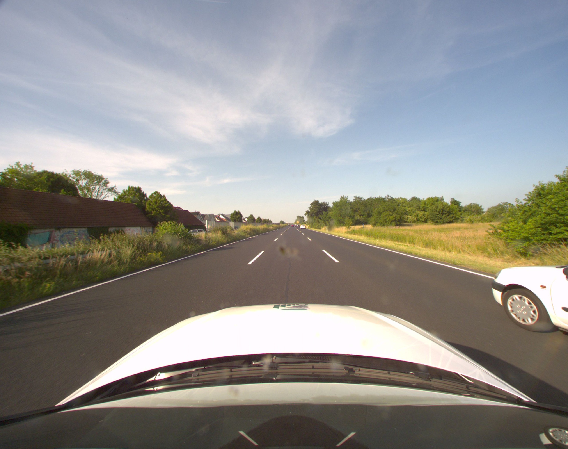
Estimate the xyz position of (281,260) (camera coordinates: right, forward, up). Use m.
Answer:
(-0.29, 9.23, -1.58)

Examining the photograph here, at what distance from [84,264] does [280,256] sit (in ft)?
22.5

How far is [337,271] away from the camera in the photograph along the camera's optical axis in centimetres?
678

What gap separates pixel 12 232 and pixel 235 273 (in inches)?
1023

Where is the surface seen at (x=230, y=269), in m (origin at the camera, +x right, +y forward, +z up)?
(-2.04, 7.47, -1.60)

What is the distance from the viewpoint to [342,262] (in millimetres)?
8268

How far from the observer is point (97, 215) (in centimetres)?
2863

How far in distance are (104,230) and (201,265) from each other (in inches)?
1152

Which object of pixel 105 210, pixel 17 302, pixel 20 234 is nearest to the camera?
pixel 17 302

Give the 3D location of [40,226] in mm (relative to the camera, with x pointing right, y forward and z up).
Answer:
(-24672, 21197, -345)

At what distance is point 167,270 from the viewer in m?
7.40

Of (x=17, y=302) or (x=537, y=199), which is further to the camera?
(x=537, y=199)

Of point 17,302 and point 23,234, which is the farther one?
point 23,234

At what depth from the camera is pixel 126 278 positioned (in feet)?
21.1

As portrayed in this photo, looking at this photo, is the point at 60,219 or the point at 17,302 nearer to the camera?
the point at 17,302

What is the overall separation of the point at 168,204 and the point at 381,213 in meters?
49.2

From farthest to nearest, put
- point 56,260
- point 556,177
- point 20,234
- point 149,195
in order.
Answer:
point 149,195 → point 20,234 → point 556,177 → point 56,260

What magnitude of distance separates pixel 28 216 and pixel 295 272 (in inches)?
1165

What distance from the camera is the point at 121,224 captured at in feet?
103

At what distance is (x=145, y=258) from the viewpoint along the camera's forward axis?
8.50 meters

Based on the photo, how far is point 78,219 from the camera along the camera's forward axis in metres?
25.7

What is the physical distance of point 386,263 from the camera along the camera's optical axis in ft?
26.5

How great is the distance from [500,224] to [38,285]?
19.6m
